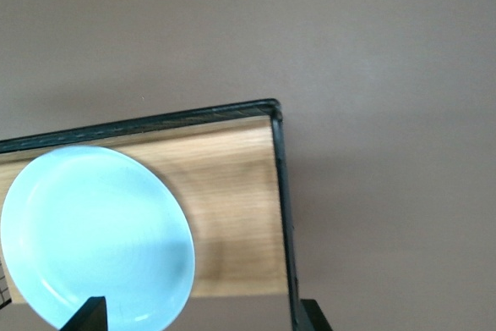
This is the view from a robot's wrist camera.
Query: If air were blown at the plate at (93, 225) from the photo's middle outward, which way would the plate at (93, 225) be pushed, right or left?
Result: Left.
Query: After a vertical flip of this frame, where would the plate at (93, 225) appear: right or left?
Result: Left.
